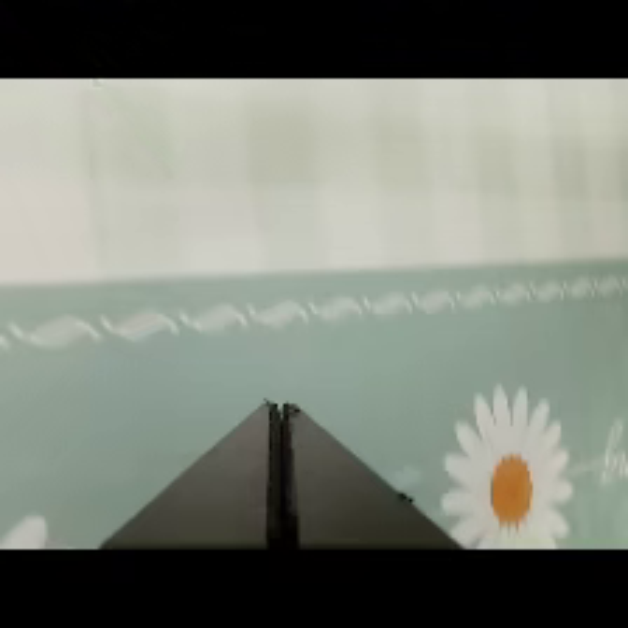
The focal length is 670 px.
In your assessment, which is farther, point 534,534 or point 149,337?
point 534,534

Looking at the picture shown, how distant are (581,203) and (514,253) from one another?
0.271 ft

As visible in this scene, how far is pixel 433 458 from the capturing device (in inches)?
14.41

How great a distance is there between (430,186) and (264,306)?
130mm

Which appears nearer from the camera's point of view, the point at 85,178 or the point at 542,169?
the point at 85,178

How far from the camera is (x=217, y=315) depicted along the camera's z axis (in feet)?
0.984

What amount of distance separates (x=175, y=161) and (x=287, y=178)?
0.058m

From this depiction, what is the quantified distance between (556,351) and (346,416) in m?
0.174

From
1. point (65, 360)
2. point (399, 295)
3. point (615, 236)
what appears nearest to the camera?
point (65, 360)

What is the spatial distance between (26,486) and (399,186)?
0.775 ft

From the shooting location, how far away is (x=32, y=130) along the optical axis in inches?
10.25

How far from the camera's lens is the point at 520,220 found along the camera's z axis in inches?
16.48

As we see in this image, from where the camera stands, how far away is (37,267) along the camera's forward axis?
259 mm

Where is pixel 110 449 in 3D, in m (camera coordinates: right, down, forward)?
(-0.073, 0.050, 0.270)

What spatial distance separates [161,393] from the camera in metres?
0.283

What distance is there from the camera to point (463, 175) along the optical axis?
393 millimetres

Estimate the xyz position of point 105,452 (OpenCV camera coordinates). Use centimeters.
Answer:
(-7.5, 5.1, 26.9)

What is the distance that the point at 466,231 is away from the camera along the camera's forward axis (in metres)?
0.391

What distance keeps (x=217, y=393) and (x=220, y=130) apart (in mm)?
119

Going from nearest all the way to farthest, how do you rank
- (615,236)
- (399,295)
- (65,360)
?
(65,360), (399,295), (615,236)

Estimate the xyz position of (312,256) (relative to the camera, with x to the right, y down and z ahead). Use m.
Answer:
(0.010, -0.034, 0.330)

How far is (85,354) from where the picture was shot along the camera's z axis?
26.7 centimetres

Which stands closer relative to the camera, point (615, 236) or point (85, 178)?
point (85, 178)
